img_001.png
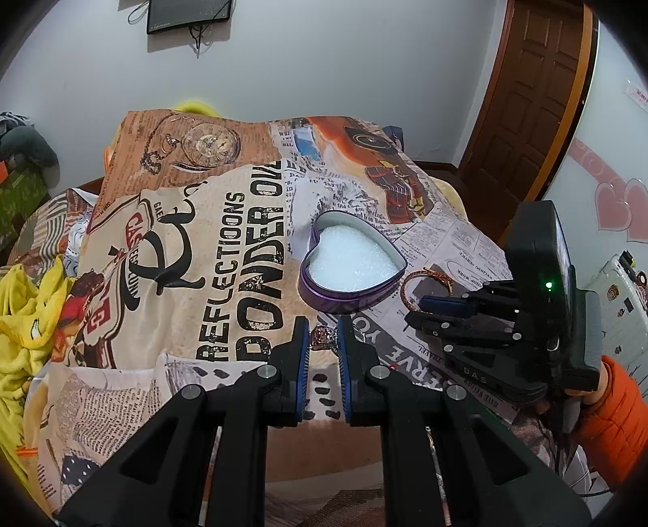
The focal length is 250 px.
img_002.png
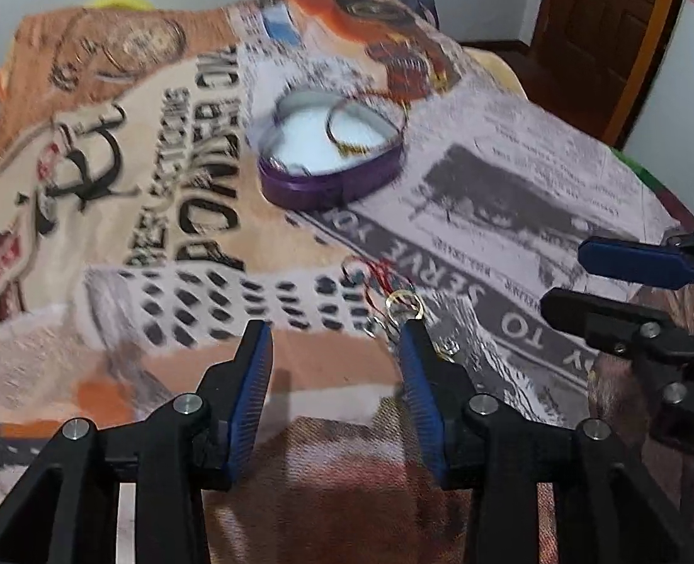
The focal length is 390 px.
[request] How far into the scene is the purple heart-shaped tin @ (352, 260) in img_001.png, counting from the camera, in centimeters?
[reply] 23.8
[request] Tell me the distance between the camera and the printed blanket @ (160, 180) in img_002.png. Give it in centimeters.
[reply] 24.7
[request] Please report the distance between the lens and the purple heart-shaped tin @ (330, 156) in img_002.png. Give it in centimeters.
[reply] 25.6
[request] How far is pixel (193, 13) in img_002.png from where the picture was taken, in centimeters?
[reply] 62.4
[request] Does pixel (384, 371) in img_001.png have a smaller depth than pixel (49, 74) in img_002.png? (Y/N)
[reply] Y
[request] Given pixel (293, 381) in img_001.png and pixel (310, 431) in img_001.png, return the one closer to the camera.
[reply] pixel (293, 381) in img_001.png
